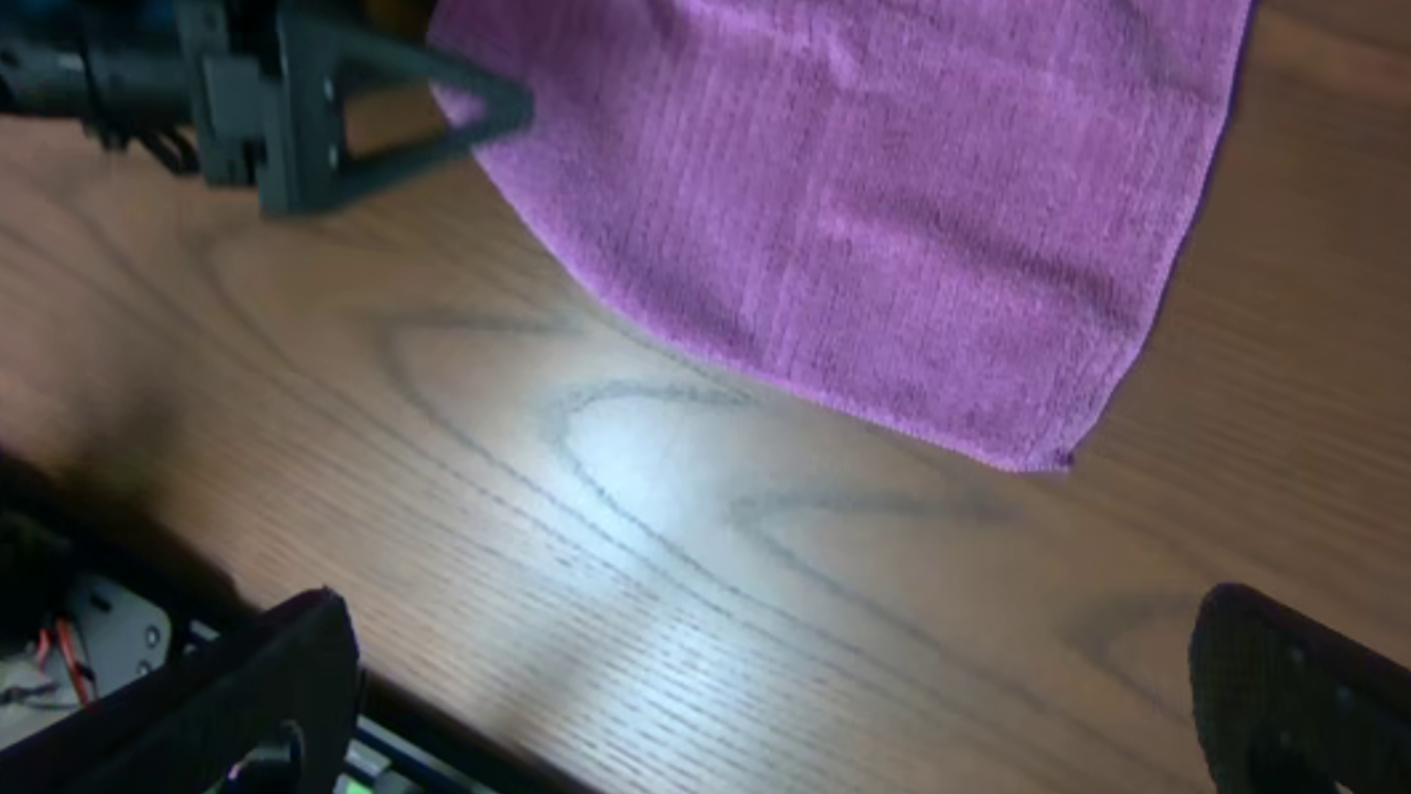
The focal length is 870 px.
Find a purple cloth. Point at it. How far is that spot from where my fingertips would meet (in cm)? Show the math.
Where the fingertips would meet: at (759, 654), depth: about 9.5 cm
Purple cloth: at (871, 62), depth: about 32.9 cm
Forward = object depth - fingertip depth = 32.9 - 9.5 = 23.4 cm
Right of the fingertips: about 4.2 cm
Down from the fingertips: about -13.9 cm
Total distance = sqrt(forward^2 + right^2 + down^2) = sqrt(23.4^2 + 4.2^2 + (-13.9)^2) = 27.5 cm
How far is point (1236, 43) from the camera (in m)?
0.297
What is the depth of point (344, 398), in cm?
41.1
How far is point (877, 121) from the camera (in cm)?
33.2
